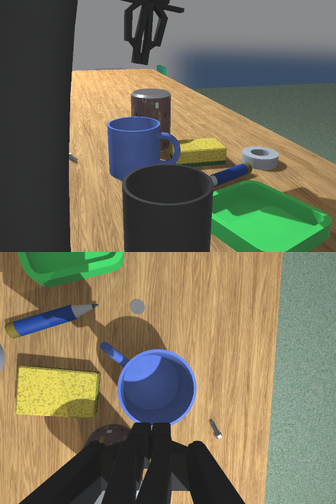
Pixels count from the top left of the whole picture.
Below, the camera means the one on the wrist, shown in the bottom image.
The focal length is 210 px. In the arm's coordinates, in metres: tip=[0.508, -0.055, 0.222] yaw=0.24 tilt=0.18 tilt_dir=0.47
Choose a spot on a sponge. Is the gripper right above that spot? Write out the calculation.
Sponge: at (57, 392)
Going straight down, the gripper lands at: (140, 396)
Gap right in the picture ≈ -0.099 m
Gap up in the picture ≈ 0.012 m
Picture right, in the arm's axes = (cos(yaw), sin(yaw)) = (cos(0.24), sin(0.24)) = (0.971, 0.238)
Picture up, in the arm's axes = (-sin(yaw), cos(yaw)) = (-0.238, 0.971)
Move = gap right × picture right + gap up × picture up = -0.099 × (0.971, 0.238) + 0.012 × (-0.238, 0.971) = (-0.099, -0.012) m
Target = tip + move = (0.508, -0.055) + (-0.099, -0.012) = (0.409, -0.067) m
Length of the move = √((-0.099)² + (-0.012)²) = 0.100 m
Lined up (within 0.02 m)? 0.100 ≥ 0.02, so no
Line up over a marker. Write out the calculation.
Marker: at (47, 319)
Going straight down, the gripper lands at: (140, 396)
Gap right in the picture ≈ -0.112 m
Gap up in the picture ≈ 0.097 m
Picture right, in the arm's axes = (cos(yaw), sin(yaw)) = (cos(0.24), sin(0.24)) = (0.971, 0.238)
Picture up, in the arm's axes = (-sin(yaw), cos(yaw)) = (-0.238, 0.971)
Move = gap right × picture right + gap up × picture up = -0.112 × (0.971, 0.238) + 0.097 × (-0.238, 0.971) = (-0.132, 0.068) m
Target = tip + move = (0.508, -0.055) + (-0.132, 0.068) = (0.376, 0.013) m
Length of the move = √((-0.132)² + 0.068²) = 0.148 m
Lined up before moving (within 0.02 m)? 0.148 ≥ 0.02, so no
